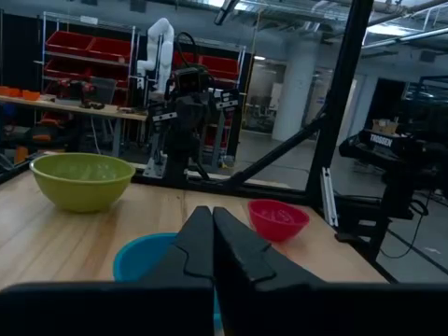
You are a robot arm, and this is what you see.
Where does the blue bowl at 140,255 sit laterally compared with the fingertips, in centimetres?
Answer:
left: 7.2 centimetres
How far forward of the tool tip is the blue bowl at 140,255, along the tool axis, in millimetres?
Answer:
~209 millimetres
